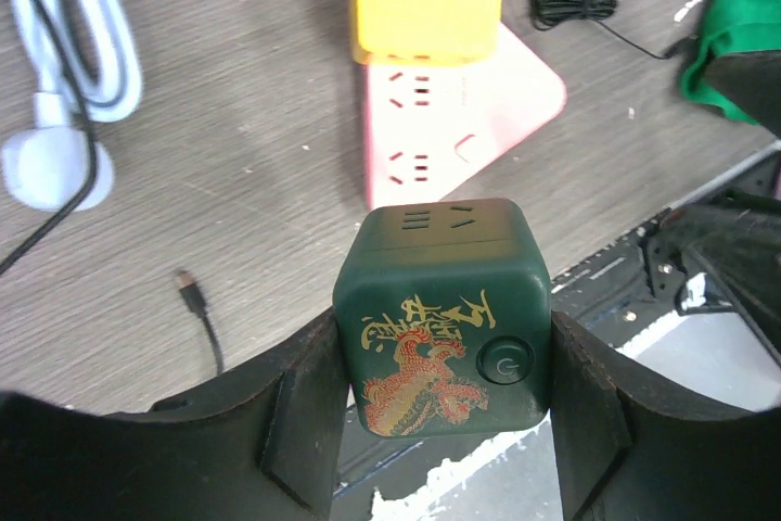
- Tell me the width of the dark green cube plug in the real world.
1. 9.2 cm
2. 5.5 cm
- 2.
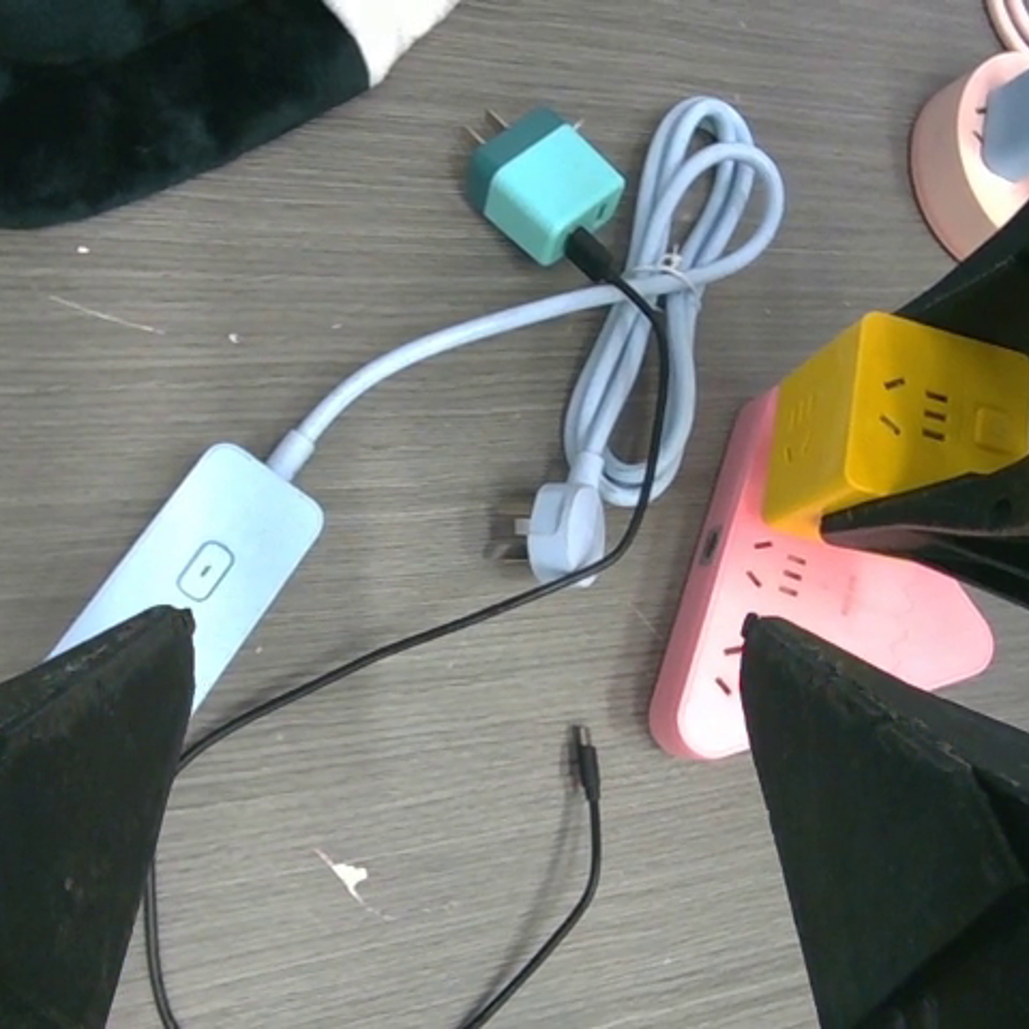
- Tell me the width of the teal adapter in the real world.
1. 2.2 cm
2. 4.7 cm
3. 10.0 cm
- 2.
